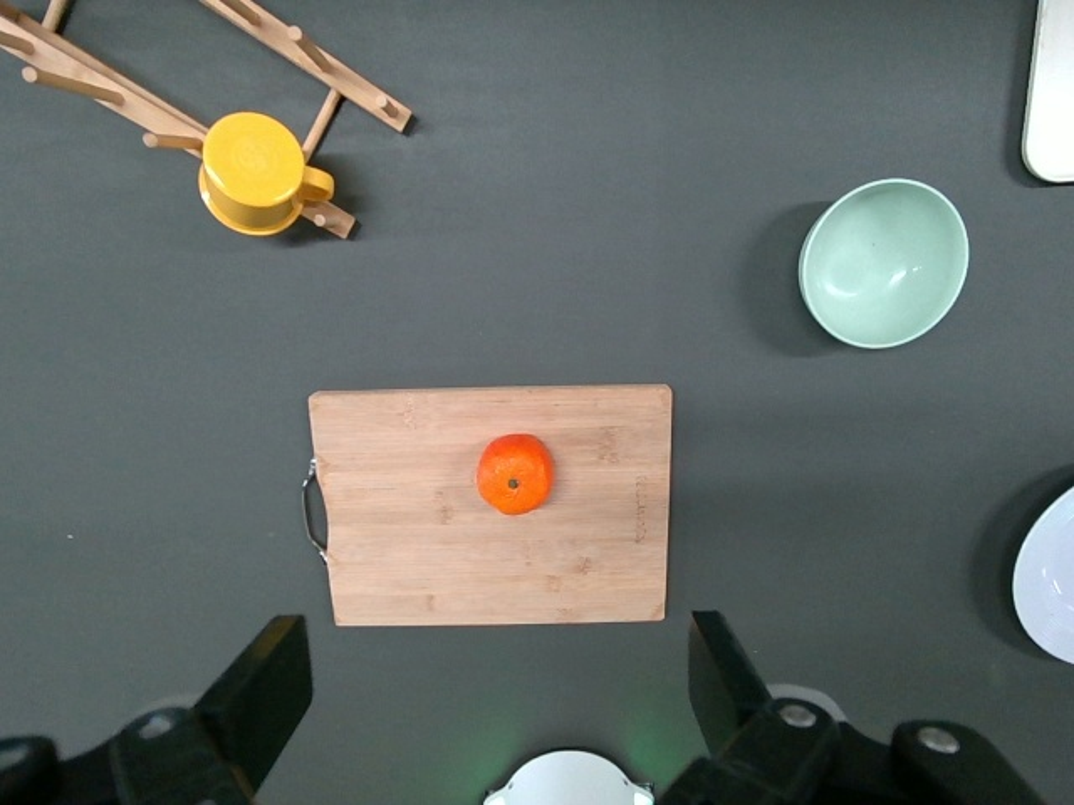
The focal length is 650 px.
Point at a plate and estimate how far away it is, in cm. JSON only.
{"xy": [1046, 557], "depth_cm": 63.9}
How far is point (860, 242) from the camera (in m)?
0.566
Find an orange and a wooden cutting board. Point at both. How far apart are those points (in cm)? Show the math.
Orange: pixel (516, 470), depth ≈ 55.0 cm
Wooden cutting board: pixel (423, 554), depth ≈ 63.5 cm
Gap in the image plane ≈ 13.0 cm
Depth gap = 63.5 - 55.0 = 8.5 cm
Straight-line distance = √(gap in the image plane² + depth gap²) = √(13.0² + 8.5²) = 15.5 cm
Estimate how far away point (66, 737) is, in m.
0.698
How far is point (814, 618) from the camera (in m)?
0.662
